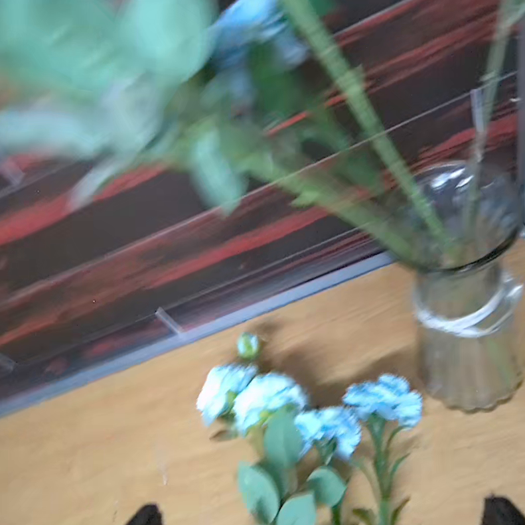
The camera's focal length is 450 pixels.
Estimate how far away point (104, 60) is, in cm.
17.2
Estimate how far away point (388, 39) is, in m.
0.406
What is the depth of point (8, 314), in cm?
55.7
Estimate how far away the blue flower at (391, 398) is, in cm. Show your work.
Actual span ≈ 7.3 cm
Opposite edges: (346, 391), (422, 404)
Span in pixels = √((422 − 346)² + (404 − 391)²) = 77 px
Depth = focal length × actual span ÷ span in pixels = 450 × 7.3 ÷ 77 = 42.7 cm
